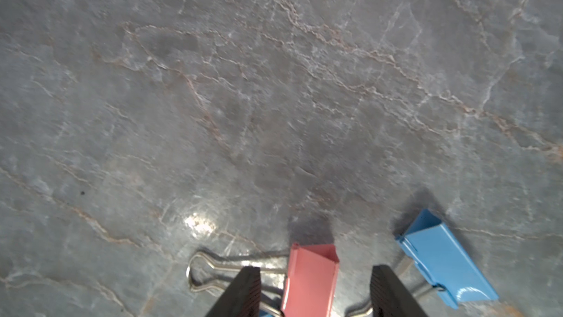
**Give the along-axis distance from the fingertip plane to the blue binder clip at x=447, y=267.
1. 0.9 inches 2. 1.3 inches**
1.

**In which lateral direction, left or right, does the blue binder clip at x=447, y=267 sit relative to the gripper?
1. right 2. left**
1.

**how far ahead of the gripper tips is the pink folding binder clip at x=312, y=260 along its axis**
0.8 inches

